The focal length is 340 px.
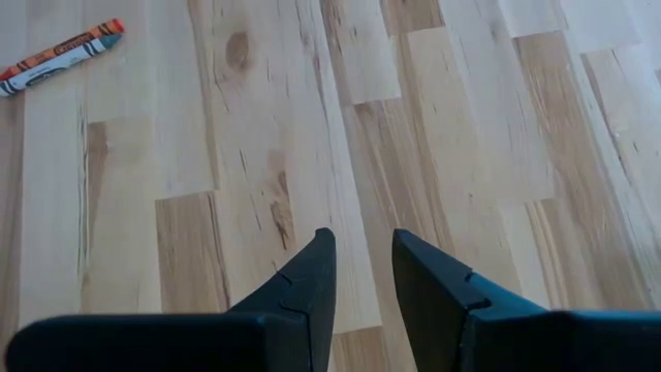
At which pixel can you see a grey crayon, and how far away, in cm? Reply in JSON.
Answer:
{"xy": [60, 57], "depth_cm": 23.7}

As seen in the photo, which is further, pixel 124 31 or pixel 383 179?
pixel 124 31

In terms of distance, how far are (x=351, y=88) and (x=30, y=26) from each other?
9.72 inches

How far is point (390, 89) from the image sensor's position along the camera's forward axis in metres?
0.235

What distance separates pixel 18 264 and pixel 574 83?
0.392 m

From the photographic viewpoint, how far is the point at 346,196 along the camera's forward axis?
0.219 metres

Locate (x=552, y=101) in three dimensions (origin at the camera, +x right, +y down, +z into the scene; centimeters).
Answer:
(14.9, -5.9, 23.1)

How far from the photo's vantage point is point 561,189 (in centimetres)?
21.8

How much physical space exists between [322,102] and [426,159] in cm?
8.1

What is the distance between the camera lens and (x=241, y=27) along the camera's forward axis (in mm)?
248

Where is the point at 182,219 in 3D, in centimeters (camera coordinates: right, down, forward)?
(-10.1, 2.2, 21.7)

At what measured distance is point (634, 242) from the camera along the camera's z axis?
21.0 cm

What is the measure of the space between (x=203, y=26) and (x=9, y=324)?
23.3 centimetres

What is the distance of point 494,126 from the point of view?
0.228 m

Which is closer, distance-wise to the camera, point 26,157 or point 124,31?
point 26,157

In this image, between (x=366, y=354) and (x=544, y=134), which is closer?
(x=366, y=354)

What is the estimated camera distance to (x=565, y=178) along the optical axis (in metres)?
0.219

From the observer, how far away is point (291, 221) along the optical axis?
0.216 metres
